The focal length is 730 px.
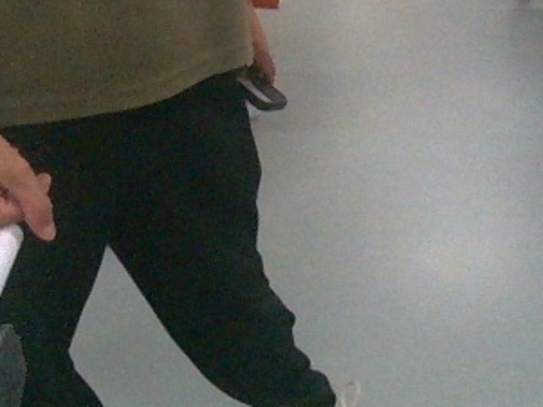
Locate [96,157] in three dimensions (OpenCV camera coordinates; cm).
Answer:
(-17.0, -4.5, 70.7)

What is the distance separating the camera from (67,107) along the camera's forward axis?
0.636m

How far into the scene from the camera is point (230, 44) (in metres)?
0.726

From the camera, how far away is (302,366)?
112.1cm

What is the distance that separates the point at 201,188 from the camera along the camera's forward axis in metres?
0.809

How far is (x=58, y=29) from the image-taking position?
599 millimetres

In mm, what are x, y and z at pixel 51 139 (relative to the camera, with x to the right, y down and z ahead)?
(-202, -59, 663)

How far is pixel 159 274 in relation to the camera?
35.82 inches

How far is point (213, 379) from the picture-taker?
1077 mm

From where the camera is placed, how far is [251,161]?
0.861m

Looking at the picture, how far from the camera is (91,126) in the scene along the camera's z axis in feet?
2.231

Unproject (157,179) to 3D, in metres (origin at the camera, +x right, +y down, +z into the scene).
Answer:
(-0.121, -0.026, 0.771)
